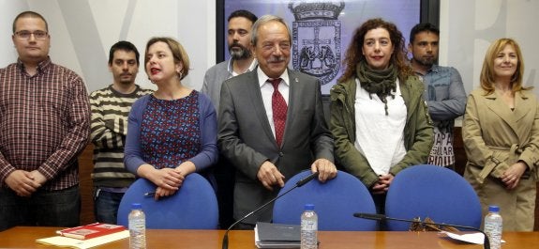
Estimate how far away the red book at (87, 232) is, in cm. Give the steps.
Edges: (56, 232), (126, 228)
Real size: about 25.2 cm
Size in pixels = sqrt((126 - 56)^2 + (232 - 228)^2) = 70 px
Focal length: about 500 px
Distance = focal length * real size / size in pixels = 500 * 25.2 / 70 = 180.0 cm
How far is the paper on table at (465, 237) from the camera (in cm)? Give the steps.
Edges: (440, 232), (483, 234)
Real size: about 15.0 cm
Size in pixels = sqrt((483 - 440)^2 + (234 - 232)^2) = 43 px
Distance = focal length * real size / size in pixels = 500 * 15.0 / 43 = 174.4 cm
